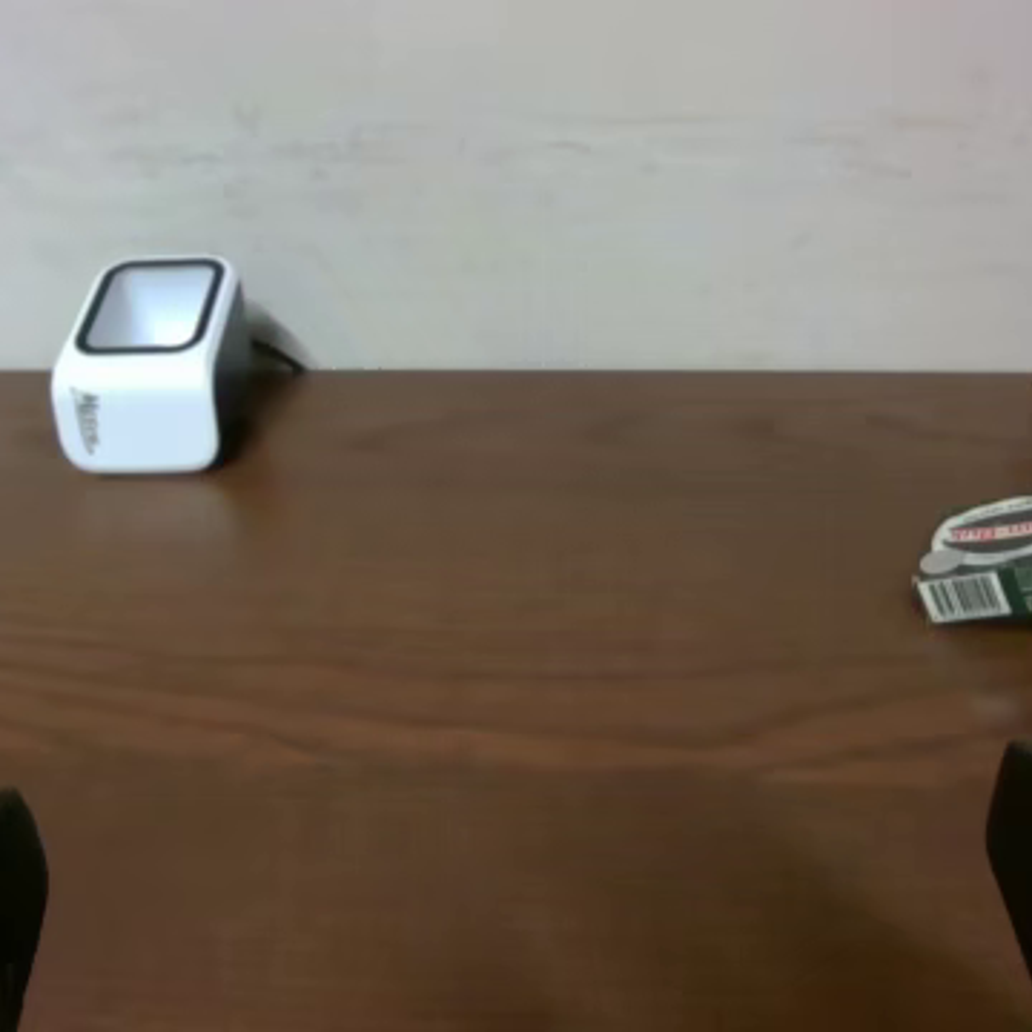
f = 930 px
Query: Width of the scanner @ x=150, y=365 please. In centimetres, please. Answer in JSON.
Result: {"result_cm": 9.9}
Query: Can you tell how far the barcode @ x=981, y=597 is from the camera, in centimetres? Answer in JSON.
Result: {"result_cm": 35.8}
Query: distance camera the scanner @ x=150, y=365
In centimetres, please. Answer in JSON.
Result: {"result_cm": 47.5}
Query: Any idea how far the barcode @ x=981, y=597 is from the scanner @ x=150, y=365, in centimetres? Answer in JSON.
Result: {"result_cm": 39.7}
